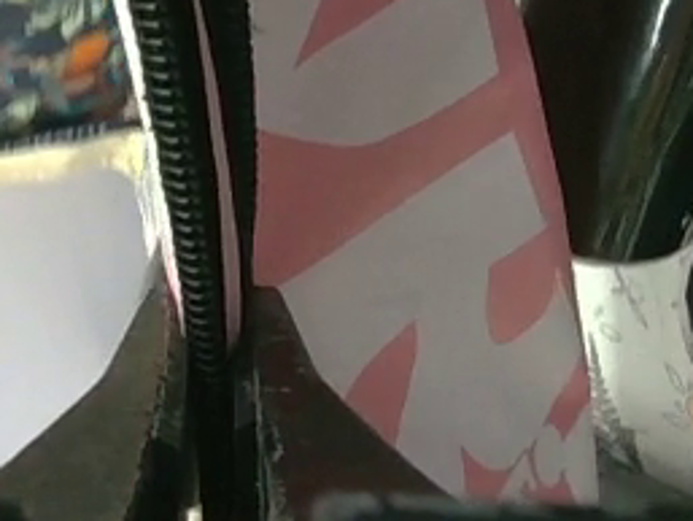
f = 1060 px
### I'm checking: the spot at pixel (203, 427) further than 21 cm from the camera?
No

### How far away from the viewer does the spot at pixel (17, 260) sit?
That's 79.4 cm.

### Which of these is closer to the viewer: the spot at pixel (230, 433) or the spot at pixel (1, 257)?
The spot at pixel (230, 433), it seems.

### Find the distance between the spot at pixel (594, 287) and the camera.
It's 37.7 cm away.

